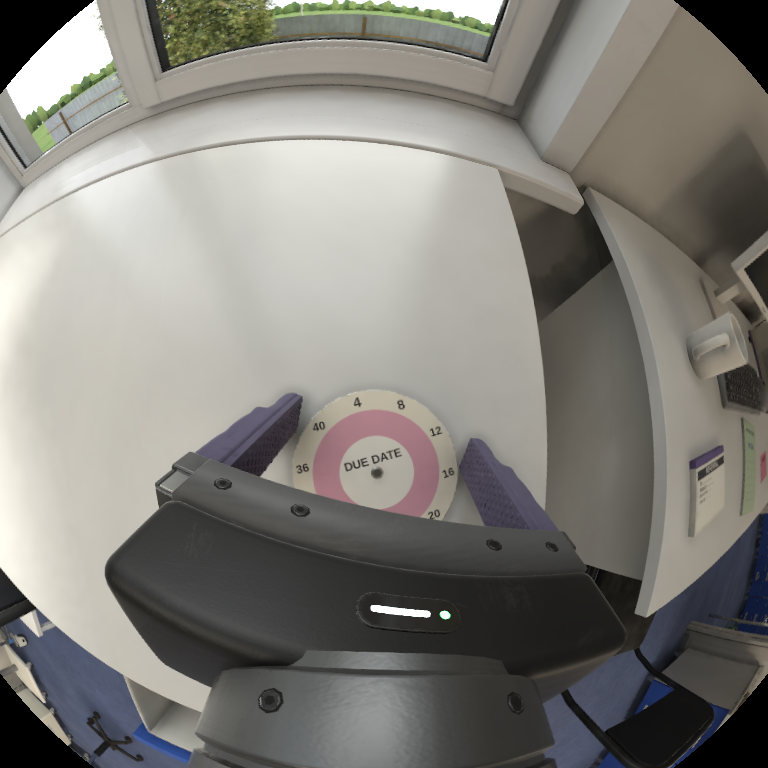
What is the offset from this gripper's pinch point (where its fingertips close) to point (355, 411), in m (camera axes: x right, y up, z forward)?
(-0.018, 0.014, 0.005)

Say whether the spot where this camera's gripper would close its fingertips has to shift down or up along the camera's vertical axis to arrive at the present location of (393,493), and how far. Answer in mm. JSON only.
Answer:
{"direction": "down", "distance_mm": 37}

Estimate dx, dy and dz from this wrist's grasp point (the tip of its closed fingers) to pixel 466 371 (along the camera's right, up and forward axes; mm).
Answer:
(61, 42, 25)

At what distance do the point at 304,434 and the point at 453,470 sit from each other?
101mm

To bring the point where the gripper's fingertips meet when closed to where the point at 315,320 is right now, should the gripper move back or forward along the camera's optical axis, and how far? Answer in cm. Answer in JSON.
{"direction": "forward", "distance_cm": 2.2}

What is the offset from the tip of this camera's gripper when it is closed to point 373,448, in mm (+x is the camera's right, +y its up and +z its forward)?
(-7, -9, -1)

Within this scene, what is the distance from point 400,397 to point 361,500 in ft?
0.24

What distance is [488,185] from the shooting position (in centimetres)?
28.1

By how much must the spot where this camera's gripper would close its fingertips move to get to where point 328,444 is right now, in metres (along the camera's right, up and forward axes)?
(-0.035, -0.006, -0.003)

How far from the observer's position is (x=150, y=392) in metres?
0.17

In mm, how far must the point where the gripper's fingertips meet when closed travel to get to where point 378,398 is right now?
25

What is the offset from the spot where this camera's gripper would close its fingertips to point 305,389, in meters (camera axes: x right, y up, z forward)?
(-0.053, 0.029, 0.008)

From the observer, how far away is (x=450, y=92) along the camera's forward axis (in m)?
0.35

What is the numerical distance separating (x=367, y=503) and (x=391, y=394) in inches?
2.88

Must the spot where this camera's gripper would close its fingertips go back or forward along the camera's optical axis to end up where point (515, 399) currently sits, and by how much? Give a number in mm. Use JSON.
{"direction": "forward", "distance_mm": 24}

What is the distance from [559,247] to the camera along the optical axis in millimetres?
526

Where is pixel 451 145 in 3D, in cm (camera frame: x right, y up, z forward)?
(9.4, 33.1, 29.9)

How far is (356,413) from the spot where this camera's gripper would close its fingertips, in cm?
2.3

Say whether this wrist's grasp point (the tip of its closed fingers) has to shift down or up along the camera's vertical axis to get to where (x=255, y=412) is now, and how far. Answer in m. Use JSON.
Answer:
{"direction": "up", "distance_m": 0.018}

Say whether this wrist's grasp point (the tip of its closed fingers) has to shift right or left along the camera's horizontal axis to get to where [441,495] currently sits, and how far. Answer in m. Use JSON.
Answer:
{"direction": "right", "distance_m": 0.038}
